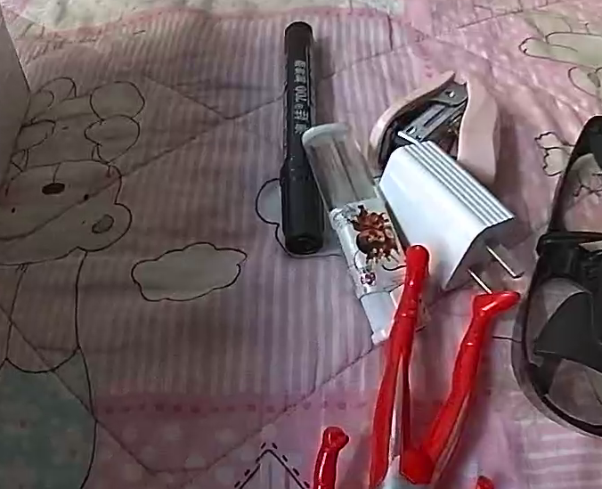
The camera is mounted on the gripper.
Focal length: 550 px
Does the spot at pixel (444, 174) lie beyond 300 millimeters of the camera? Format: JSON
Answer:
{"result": false}
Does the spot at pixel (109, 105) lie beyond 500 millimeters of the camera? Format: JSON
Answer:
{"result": false}
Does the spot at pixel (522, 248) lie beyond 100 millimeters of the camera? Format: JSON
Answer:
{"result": true}
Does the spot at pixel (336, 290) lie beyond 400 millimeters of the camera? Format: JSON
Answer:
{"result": false}
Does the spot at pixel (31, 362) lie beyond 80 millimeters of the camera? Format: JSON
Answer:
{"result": true}
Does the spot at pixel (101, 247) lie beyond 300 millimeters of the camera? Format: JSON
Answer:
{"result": false}
